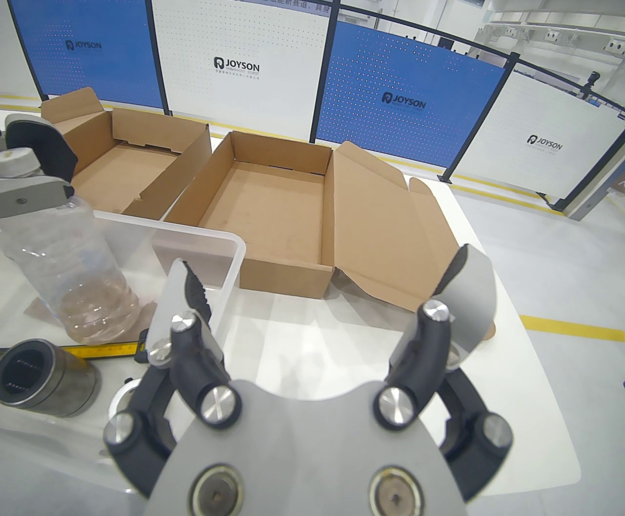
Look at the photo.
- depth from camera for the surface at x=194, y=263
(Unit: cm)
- Approx. 27.0 cm.
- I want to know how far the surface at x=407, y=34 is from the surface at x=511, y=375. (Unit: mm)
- Approx. 2484 mm.
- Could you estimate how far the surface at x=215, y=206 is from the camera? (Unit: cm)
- Approx. 40.3 cm.
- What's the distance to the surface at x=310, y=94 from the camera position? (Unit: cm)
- Approx. 209.0 cm.
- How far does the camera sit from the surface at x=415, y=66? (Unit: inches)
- Approx. 72.5 in.
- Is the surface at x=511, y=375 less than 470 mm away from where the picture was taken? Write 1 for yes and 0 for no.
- 1
